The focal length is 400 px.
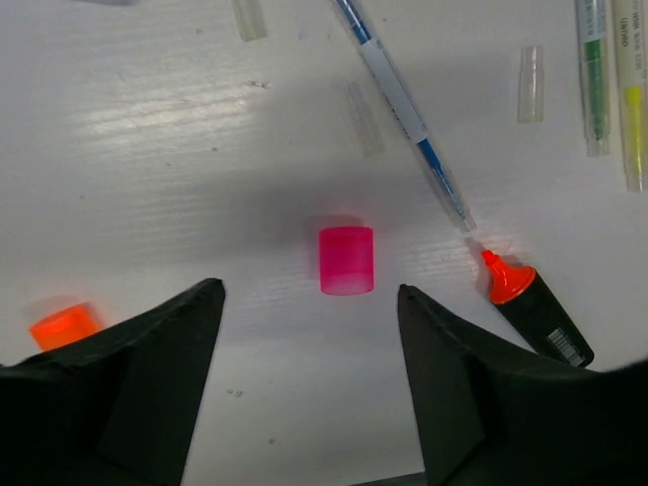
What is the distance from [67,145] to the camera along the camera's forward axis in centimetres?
17.3

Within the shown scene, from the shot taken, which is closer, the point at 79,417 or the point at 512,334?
the point at 79,417

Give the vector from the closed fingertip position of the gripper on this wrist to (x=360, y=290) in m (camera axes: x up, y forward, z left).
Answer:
(-0.004, 0.043, -0.024)

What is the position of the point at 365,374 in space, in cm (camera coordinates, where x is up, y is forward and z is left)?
(-7.2, 22.4, -2.3)

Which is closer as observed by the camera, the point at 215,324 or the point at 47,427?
the point at 47,427

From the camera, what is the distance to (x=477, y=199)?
199mm

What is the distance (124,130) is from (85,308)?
9.0 centimetres

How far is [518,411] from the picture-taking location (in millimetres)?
57

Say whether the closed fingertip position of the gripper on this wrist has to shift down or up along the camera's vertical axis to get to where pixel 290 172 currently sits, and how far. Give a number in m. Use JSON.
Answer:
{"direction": "up", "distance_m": 0.051}

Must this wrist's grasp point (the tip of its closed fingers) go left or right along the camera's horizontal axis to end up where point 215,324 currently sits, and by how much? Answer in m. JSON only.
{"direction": "left", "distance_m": 0.034}

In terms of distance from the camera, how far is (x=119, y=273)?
0.193 meters

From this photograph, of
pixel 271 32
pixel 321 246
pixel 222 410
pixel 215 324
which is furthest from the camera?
pixel 222 410

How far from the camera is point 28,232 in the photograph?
182 mm

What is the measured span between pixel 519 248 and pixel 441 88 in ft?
0.305

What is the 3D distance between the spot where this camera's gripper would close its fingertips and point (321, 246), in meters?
0.046

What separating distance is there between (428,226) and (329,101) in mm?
78

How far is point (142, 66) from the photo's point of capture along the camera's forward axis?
0.166m

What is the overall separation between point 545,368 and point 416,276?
138 millimetres

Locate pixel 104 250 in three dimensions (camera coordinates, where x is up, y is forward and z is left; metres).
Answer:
(-0.002, 0.189, 0.105)

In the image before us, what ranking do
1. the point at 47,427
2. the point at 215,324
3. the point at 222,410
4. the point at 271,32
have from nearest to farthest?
the point at 47,427
the point at 215,324
the point at 271,32
the point at 222,410

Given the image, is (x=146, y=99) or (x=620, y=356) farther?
(x=620, y=356)

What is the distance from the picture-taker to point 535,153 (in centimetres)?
19.4

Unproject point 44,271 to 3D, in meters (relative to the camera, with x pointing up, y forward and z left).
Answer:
(-0.012, 0.189, 0.134)

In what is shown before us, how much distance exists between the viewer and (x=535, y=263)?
0.699ft

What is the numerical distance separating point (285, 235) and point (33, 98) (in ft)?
0.399

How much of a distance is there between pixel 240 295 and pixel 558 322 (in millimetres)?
169

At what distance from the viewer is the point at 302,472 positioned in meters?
0.242
